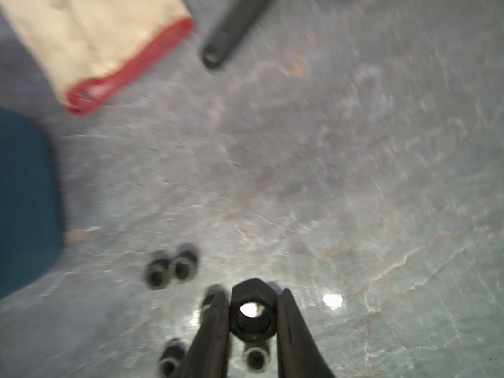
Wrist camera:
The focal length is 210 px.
The teal storage box @ (x=3, y=218) is the target; the vertical direction the black nut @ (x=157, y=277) needs to travel in the image is up.
Horizontal move in the image needed to bring the black nut to the teal storage box @ (x=3, y=218): left.
